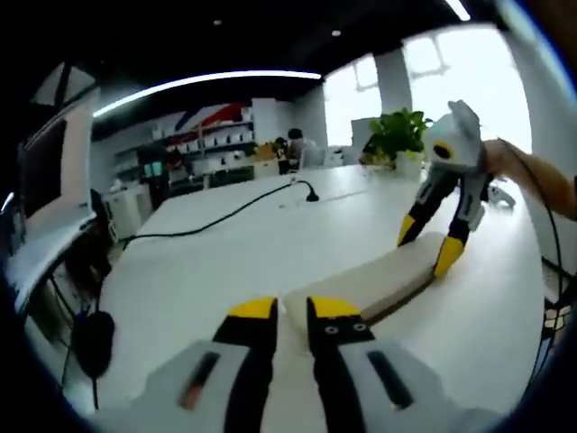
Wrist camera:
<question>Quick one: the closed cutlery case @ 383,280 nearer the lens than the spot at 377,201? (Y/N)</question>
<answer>Y.</answer>
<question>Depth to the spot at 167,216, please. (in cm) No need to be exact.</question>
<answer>Around 55 cm.</answer>
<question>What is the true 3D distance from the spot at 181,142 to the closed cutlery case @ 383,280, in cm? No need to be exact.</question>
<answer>It comes to 507 cm.</answer>
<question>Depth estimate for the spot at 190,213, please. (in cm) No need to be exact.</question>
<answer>Estimated at 55 cm.</answer>
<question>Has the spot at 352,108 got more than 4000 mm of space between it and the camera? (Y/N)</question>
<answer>N.</answer>
